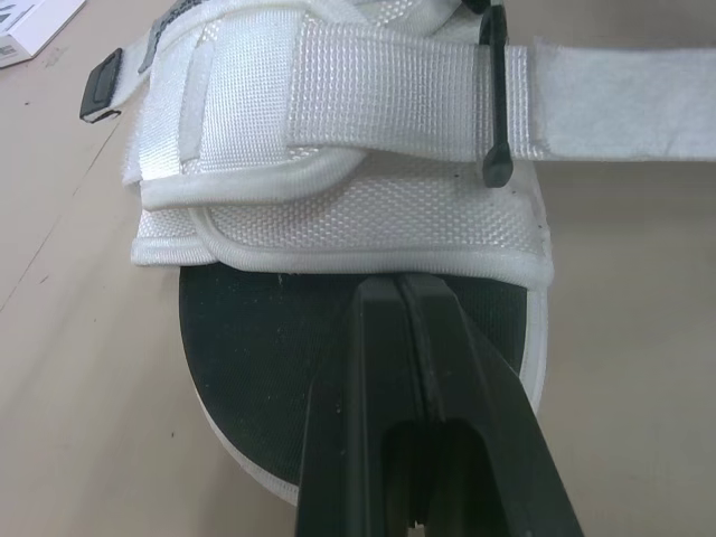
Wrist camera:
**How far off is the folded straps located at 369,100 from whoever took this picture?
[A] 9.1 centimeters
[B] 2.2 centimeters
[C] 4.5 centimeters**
A

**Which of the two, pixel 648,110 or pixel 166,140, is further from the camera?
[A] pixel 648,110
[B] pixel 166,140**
B

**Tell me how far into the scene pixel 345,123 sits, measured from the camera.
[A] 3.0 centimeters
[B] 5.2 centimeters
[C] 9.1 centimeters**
C

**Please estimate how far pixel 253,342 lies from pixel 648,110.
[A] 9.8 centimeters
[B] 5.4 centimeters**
A

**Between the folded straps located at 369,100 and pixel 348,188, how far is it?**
1.9 centimeters

